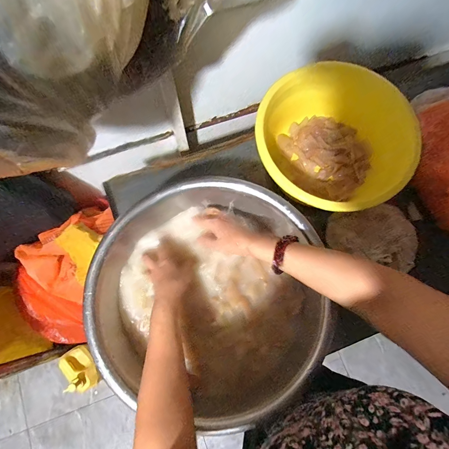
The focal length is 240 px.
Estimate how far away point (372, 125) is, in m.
0.501
